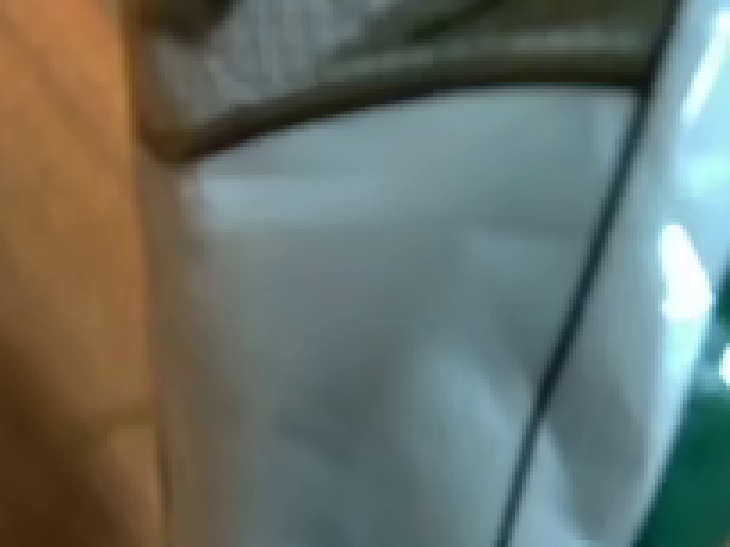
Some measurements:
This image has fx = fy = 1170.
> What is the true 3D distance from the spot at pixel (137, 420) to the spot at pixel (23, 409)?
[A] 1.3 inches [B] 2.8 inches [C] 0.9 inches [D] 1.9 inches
A
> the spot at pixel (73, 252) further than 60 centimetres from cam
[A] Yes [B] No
B
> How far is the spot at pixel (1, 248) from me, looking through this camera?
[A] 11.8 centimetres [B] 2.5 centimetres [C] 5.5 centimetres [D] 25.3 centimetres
D
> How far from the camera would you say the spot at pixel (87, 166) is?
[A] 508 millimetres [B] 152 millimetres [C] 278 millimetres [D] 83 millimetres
C
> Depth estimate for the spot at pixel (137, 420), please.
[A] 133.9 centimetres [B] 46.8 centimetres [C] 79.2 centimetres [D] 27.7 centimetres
D
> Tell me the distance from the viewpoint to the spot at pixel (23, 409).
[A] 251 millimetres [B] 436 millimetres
A
